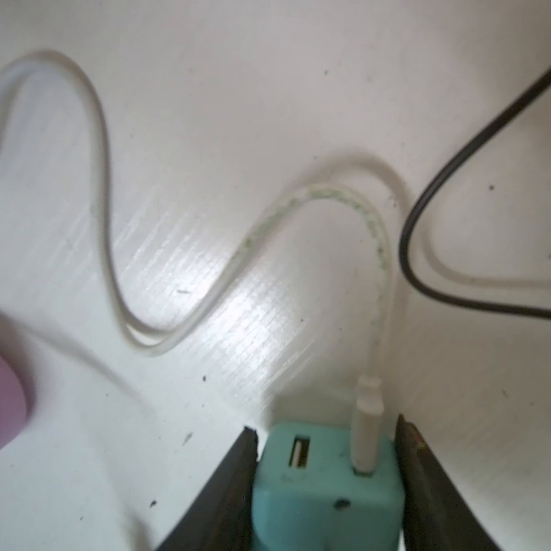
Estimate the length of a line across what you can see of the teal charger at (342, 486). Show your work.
Real span ≈ 3.7 cm
Edge pixels: (253, 486), (402, 486)
Apparent span = 402 - 253 = 149 px
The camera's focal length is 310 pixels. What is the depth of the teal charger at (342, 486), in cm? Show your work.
Depth = focal length × real span / apparent span = 310 × 3.7 / 149 = 7.7 cm
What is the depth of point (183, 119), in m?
0.09
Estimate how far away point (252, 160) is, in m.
0.09
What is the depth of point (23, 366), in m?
0.11
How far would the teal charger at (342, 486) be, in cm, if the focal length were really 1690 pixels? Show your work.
Depth = focal length × real span / apparent span = 1690 × 3.7 / 149 = 42.0 cm
